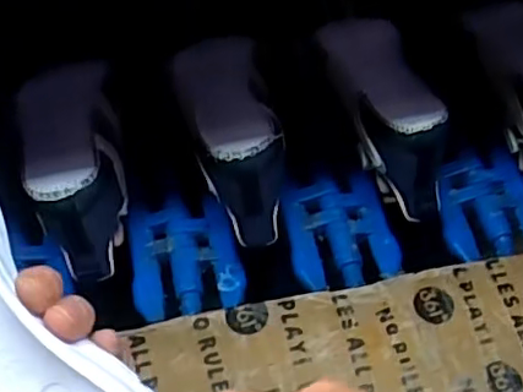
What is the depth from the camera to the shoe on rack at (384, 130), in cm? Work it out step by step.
Opposite edges: (347, 19), (432, 216)
Real size across the view ≈ 19.0 cm
Apparent size = sqrt((432 - 347)^2 + (216 - 19)^2) = 215 px
Focal length ≈ 730 px
Depth = focal length * real size / apparent size = 730 * 19.0 / 215 = 64.5 cm
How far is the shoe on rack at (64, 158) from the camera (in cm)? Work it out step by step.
Opposite edges: (60, 67), (87, 283)
Real size across the view ≈ 18.3 cm
Apparent size = sqrt((87 - 60)^2 + (283 - 67)^2) = 218 px
Depth = focal length * real size / apparent size = 730 * 18.3 / 218 = 61.3 cm
